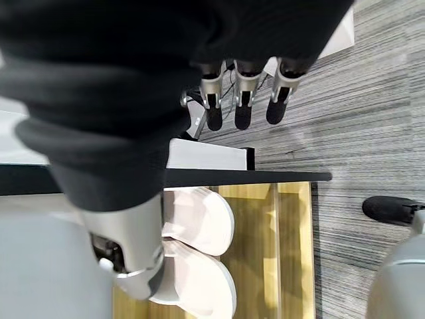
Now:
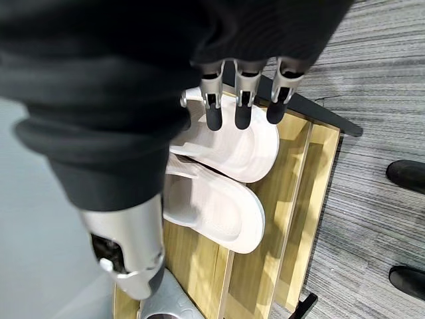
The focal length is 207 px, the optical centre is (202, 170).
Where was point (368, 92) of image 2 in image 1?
[327, 142]
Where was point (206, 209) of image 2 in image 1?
[186, 285]
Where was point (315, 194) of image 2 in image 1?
[303, 241]
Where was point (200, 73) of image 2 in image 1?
on the gripper
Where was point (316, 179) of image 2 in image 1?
[301, 226]
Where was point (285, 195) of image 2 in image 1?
[268, 252]
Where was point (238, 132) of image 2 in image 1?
[202, 212]
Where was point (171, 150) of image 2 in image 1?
hidden
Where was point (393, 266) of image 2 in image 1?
hidden
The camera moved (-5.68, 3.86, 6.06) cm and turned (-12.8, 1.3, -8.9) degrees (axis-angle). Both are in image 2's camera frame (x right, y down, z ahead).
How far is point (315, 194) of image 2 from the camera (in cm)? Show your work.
In image 1: (303, 241)
Lens distortion: small
Corrected for the turn = (303, 241) rotated by (12.8, -1.3, 8.9) degrees = (284, 205)
Parallax in x = 284 - 315 = -31 px
Pixels from centre = 284 - 202 = 82 px
Depth = (focal length × move right - pixels from centre × move ahead) / parallax = (207 × (-5.68) - 82 × 6.06) / (-31) = (-1175.76 - 496.92) / (-31) = -1672.68 / (-31) = 54.0 cm
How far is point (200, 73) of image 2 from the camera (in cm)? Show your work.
In image 1: it moves with the camera, so can't triangulate
Depth ≈ 6.0 cm
